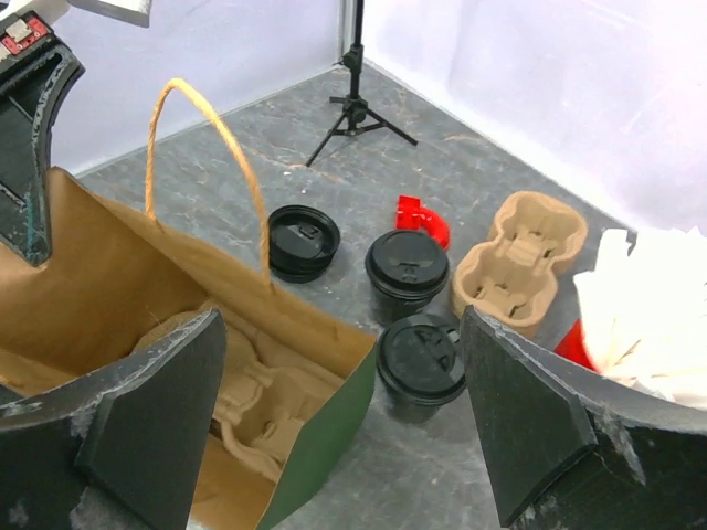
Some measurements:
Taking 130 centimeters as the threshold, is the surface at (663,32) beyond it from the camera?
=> No
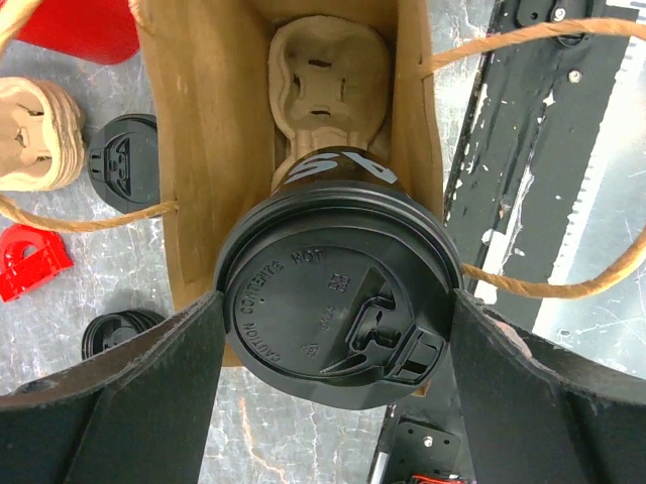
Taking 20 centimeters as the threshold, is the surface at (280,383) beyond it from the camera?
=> No
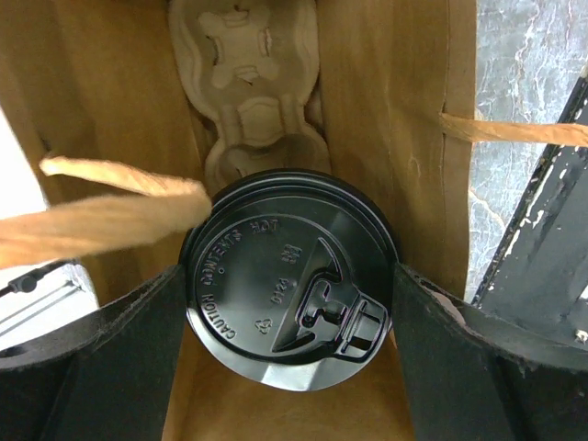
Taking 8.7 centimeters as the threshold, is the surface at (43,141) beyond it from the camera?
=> Yes
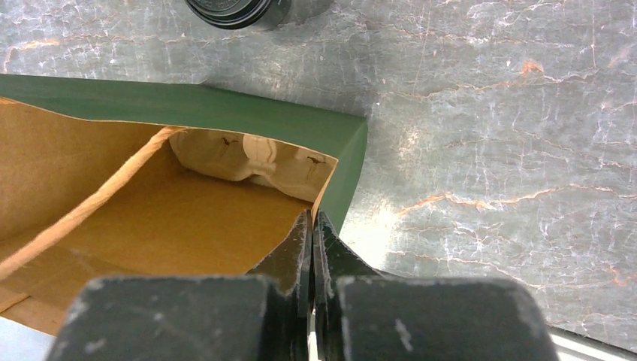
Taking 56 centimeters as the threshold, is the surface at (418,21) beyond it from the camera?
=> No
